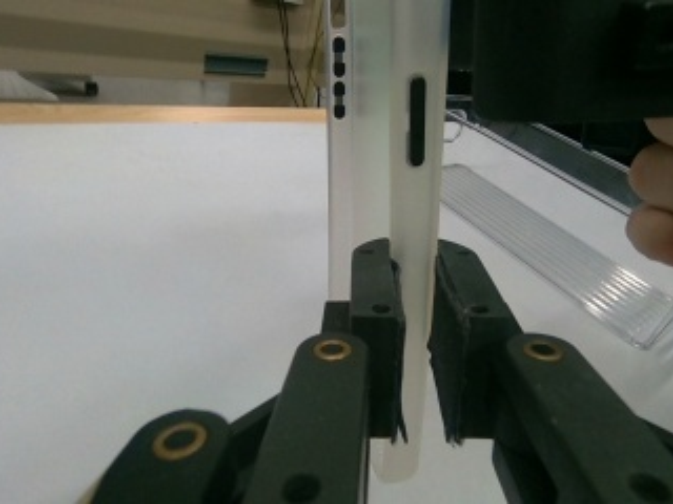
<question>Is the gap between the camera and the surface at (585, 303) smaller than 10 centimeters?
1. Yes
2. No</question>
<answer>2.</answer>
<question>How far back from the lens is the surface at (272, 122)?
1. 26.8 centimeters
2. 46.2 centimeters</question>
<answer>2.</answer>
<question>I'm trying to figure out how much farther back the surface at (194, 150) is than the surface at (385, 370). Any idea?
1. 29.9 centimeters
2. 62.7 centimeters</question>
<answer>1.</answer>
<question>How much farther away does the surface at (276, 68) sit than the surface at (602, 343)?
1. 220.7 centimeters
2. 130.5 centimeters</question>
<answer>2.</answer>
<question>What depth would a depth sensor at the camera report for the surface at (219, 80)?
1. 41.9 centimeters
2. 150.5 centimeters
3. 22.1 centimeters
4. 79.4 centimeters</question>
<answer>2.</answer>
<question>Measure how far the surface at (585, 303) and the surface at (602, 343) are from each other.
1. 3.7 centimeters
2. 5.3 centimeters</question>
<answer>1.</answer>
